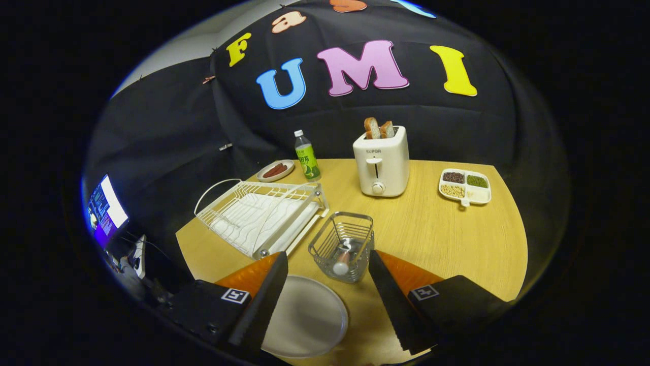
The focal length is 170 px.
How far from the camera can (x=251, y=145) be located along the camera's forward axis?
39.31 inches

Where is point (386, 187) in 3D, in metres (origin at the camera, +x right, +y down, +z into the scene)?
(0.142, -0.007, 0.400)

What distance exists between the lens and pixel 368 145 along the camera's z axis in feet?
1.197

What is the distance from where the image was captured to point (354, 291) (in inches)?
8.99

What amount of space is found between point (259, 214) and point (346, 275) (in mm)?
363

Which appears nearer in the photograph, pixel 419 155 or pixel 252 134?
pixel 419 155

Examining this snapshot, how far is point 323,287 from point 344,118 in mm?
692

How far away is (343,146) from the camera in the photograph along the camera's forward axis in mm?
747

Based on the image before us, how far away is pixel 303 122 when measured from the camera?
29.44 inches

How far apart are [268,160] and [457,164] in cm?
105.4

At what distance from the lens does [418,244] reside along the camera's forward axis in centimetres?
27.4

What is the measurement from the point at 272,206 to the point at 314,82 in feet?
2.047

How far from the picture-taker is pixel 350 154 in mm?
758

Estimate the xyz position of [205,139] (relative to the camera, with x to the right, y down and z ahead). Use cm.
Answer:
(-86.1, -40.0, 86.6)

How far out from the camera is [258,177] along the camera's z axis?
737mm

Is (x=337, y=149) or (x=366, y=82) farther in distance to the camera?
(x=337, y=149)

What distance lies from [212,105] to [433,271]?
1481 mm

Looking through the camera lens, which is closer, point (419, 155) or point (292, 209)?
point (292, 209)

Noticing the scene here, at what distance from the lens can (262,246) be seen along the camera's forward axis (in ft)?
0.869

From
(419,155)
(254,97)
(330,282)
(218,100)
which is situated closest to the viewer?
(330,282)

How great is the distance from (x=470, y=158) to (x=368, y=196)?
52.7 cm

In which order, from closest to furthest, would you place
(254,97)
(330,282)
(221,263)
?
(330,282), (221,263), (254,97)

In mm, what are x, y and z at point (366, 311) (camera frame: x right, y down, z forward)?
(58, 217, 186)
